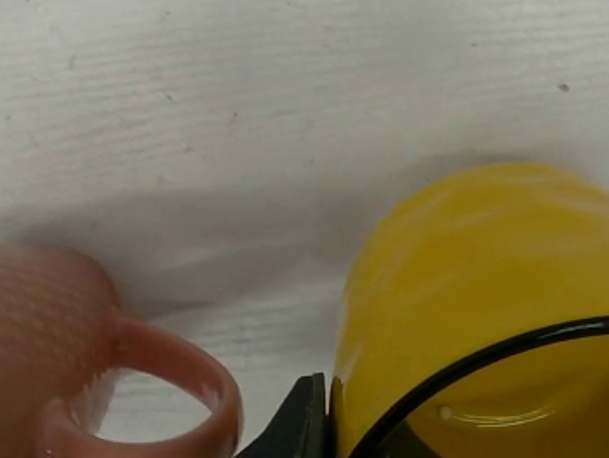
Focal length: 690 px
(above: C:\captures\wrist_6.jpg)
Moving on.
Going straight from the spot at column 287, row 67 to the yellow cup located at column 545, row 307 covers one hundred thirteen millimetres.
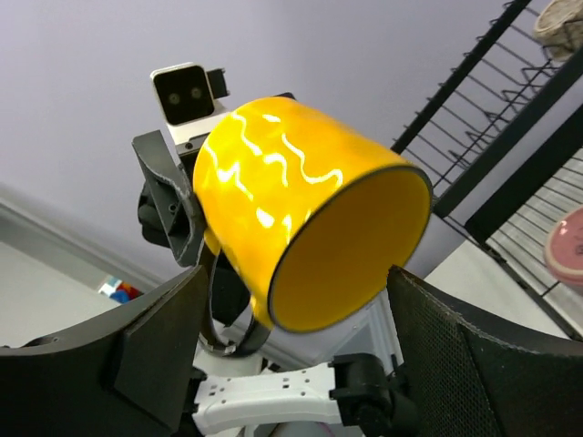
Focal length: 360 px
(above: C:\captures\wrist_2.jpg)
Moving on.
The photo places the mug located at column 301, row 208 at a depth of one hundred twenty-seven millimetres.
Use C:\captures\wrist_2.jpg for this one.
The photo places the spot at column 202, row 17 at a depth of five hundred thirty-eight millimetres.
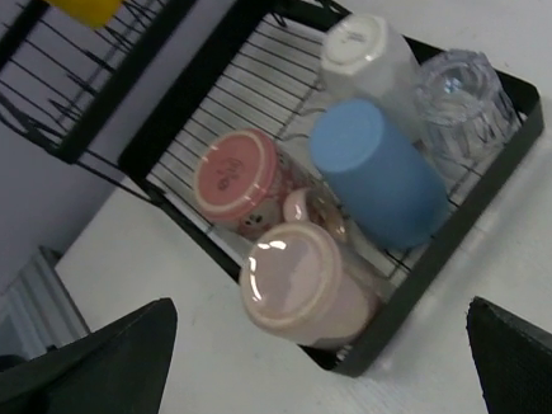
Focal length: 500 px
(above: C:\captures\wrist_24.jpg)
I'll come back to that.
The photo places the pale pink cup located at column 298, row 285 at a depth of three hundred forty millimetres.
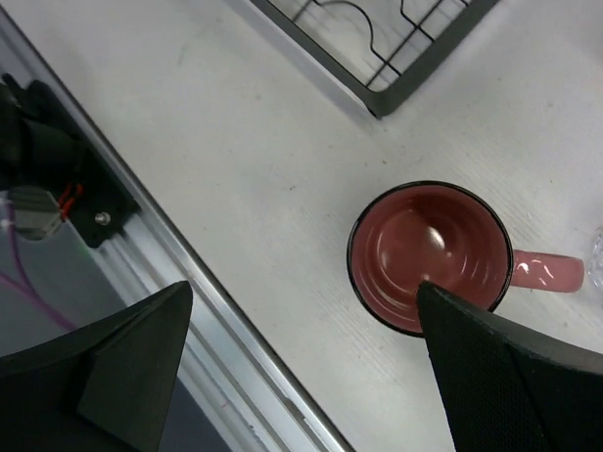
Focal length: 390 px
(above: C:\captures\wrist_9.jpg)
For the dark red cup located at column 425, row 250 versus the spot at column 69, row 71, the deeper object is the spot at column 69, row 71.
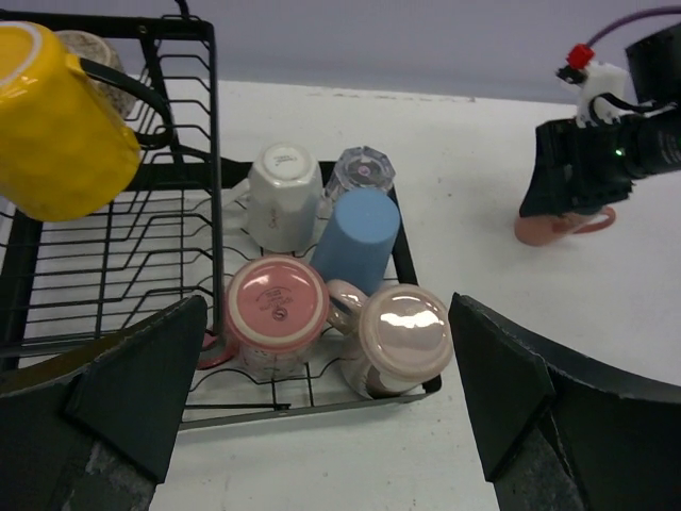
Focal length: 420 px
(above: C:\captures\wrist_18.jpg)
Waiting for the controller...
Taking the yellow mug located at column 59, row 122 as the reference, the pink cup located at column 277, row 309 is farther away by one hundred nine millimetres.
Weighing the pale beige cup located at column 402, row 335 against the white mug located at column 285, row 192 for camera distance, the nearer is the pale beige cup.
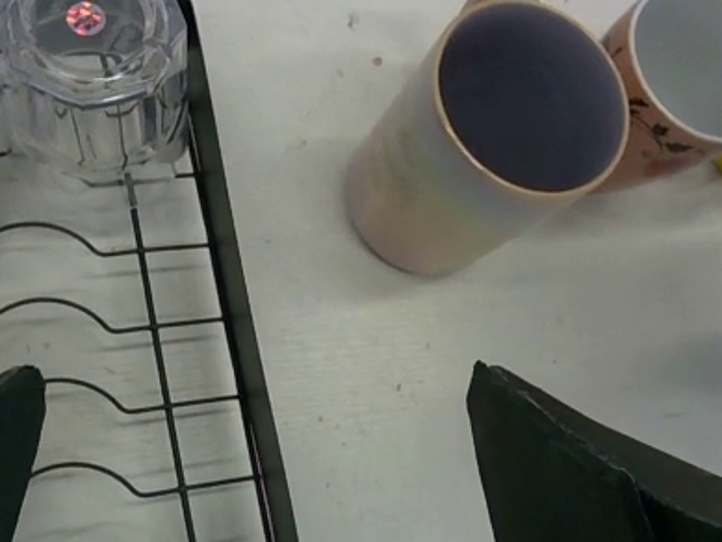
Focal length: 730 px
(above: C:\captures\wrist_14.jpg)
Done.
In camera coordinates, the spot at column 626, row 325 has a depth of four hundred thirteen millimetres.
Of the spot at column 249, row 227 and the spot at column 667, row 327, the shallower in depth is the spot at column 249, row 227.
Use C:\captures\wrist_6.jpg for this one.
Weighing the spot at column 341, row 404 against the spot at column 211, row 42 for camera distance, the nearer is the spot at column 341, row 404.
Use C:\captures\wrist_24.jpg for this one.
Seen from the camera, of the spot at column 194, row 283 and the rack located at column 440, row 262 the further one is the spot at column 194, row 283.
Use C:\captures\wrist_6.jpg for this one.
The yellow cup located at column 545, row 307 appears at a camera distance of ninety-nine millimetres.
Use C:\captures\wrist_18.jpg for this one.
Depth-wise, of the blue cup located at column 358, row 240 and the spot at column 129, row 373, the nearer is the spot at column 129, row 373.
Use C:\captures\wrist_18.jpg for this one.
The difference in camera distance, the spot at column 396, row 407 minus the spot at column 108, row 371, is three hundred sixty millimetres.
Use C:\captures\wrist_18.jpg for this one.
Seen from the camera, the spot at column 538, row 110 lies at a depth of seven hundred twenty-three millimetres.
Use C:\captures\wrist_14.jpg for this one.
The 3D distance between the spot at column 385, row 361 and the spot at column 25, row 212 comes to one hundred eighty-seven millimetres.
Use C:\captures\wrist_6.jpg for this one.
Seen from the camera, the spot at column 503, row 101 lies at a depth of one hundred eighty-three millimetres.
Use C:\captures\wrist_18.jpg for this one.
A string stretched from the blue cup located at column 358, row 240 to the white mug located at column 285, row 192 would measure ninety-one millimetres.
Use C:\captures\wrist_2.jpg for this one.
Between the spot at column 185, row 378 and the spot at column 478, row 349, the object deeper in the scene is the spot at column 185, row 378.
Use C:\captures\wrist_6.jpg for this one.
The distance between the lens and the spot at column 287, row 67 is one hundred ninety millimetres.
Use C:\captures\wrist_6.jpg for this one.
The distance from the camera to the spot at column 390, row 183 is one hundred ninety-four millimetres.
